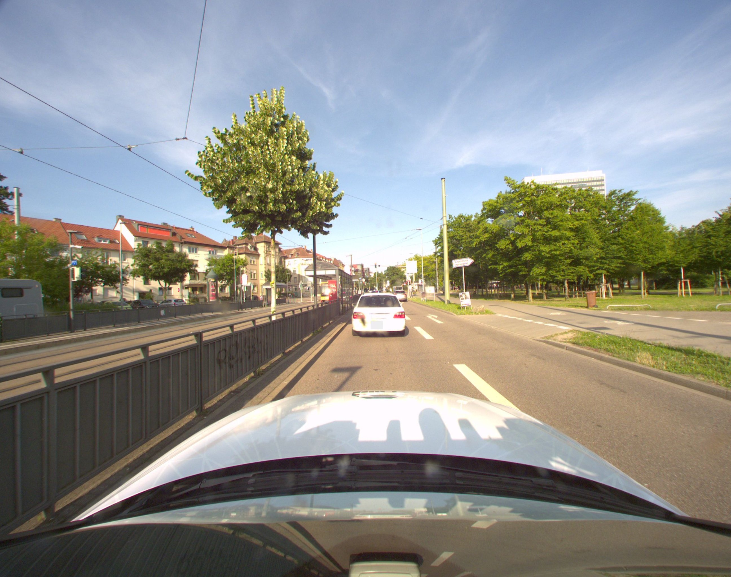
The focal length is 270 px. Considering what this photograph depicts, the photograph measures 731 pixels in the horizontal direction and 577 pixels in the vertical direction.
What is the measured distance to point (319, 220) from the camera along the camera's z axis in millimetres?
6796

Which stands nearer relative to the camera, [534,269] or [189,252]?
[534,269]

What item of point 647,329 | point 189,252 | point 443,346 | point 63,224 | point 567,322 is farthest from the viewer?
point 189,252

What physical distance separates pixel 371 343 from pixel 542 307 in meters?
13.3

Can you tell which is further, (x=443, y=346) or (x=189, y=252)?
(x=189, y=252)

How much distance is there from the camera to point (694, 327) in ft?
26.6

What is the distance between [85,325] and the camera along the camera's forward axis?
12.9 metres

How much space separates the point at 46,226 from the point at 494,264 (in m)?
63.8

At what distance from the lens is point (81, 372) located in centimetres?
639

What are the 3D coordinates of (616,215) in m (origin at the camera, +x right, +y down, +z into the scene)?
(21.17, -6.05, 23.52)

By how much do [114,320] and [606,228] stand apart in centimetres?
3343

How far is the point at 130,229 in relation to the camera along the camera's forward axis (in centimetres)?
5005

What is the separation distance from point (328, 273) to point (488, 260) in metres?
17.2

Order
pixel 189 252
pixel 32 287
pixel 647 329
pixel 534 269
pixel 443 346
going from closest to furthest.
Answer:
1. pixel 443 346
2. pixel 647 329
3. pixel 32 287
4. pixel 534 269
5. pixel 189 252

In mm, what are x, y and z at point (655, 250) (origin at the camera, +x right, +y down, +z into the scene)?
(21728, -2709, 20880)

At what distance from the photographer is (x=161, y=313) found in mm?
17655

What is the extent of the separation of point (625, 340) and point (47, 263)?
112 feet

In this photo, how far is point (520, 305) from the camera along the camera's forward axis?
1865cm

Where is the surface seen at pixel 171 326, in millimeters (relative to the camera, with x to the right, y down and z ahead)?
(-10623, 2110, 14574)

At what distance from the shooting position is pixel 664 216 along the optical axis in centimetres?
2094

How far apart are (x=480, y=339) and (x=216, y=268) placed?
55615 millimetres

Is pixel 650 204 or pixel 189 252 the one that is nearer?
pixel 650 204

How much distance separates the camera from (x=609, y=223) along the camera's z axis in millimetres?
24849
